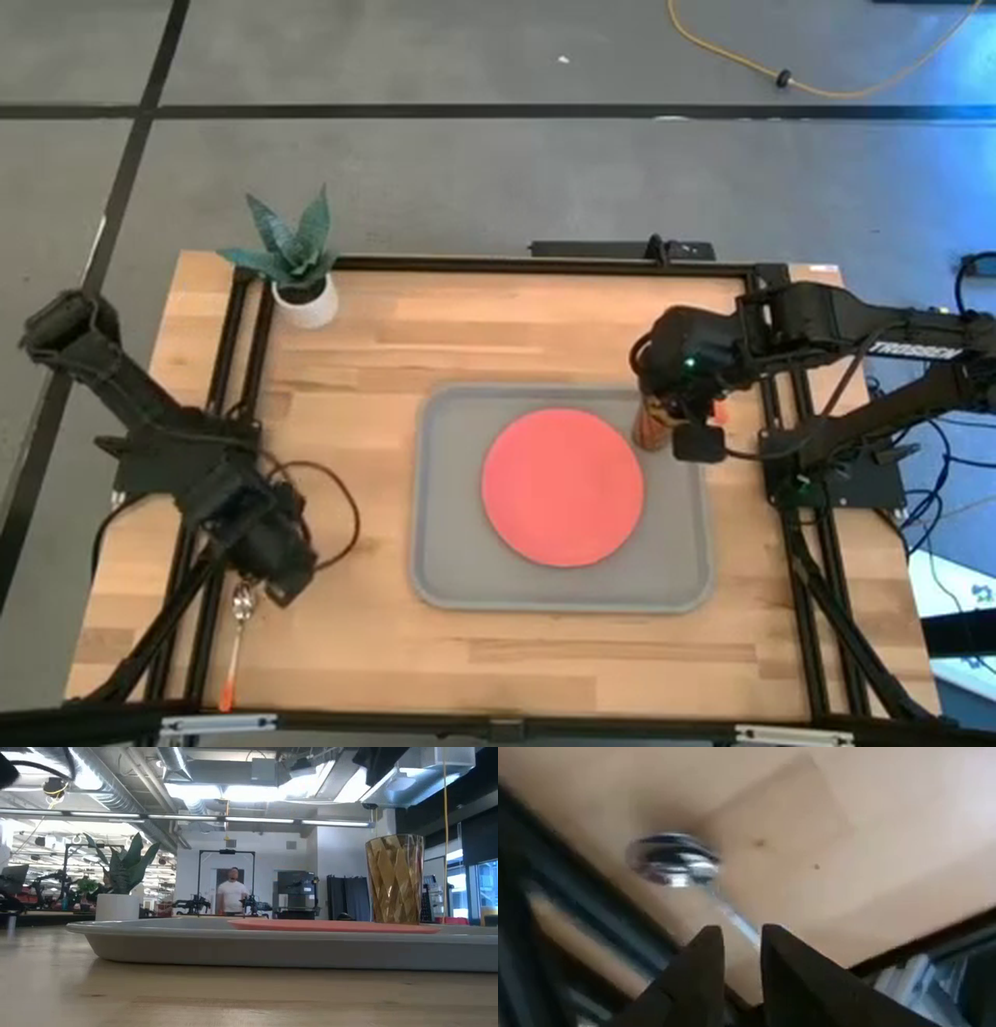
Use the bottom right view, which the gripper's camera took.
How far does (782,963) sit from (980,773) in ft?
0.57

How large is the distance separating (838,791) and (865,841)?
36 mm

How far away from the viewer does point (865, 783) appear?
0.21 m

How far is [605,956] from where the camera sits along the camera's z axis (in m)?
0.28

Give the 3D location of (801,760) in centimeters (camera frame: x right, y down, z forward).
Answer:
(2.3, -5.5, 20.0)

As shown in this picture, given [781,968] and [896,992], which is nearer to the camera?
[781,968]

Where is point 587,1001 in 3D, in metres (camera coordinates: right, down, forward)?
(-0.100, 0.072, 0.281)

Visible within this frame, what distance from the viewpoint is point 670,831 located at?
0.22 meters

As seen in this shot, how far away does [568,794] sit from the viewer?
0.646ft

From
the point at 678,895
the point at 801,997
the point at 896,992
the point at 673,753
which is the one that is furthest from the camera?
the point at 896,992

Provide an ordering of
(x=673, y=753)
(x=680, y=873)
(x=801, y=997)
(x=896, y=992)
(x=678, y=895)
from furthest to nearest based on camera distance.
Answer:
(x=896, y=992) → (x=678, y=895) → (x=680, y=873) → (x=673, y=753) → (x=801, y=997)

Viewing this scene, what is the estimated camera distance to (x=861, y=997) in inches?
2.87

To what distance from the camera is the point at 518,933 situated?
0.16 metres

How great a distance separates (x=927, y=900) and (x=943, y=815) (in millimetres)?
60

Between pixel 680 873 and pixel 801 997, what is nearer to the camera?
pixel 801 997

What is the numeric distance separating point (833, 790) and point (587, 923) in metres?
0.14

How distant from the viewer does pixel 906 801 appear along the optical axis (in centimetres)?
22.3

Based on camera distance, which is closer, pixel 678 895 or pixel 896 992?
pixel 678 895

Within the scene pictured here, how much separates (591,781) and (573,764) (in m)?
0.01

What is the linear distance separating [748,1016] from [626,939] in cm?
10.6

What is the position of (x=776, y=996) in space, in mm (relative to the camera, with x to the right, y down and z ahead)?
(5, 21, 90)

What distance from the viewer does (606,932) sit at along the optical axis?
23.5cm

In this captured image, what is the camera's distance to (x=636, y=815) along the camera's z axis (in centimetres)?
20.9
